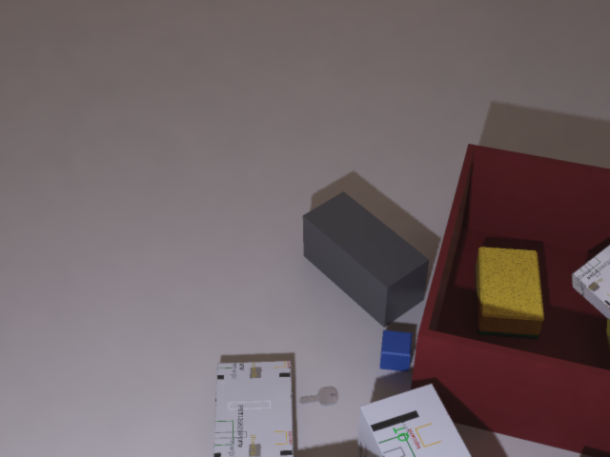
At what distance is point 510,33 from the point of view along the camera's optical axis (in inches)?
50.34

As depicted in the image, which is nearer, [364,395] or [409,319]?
[364,395]

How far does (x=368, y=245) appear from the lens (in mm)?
905

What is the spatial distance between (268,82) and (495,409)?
1.930 ft

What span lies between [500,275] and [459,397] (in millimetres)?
163

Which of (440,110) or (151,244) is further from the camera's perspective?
(440,110)

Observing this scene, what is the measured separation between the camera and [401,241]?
908 millimetres

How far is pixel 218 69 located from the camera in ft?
4.028

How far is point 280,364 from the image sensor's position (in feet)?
2.784

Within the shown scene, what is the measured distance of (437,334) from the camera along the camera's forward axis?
2.475 ft

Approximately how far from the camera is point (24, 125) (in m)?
1.148

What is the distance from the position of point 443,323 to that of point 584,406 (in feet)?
0.620

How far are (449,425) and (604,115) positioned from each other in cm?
57.8

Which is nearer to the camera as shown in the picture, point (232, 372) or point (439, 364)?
point (439, 364)

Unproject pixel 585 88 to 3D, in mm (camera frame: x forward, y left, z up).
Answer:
(1187, -377, 189)

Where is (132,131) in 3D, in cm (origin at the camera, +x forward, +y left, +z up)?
(113.5, 22.2, 12.4)

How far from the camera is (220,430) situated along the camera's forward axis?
2.620 ft
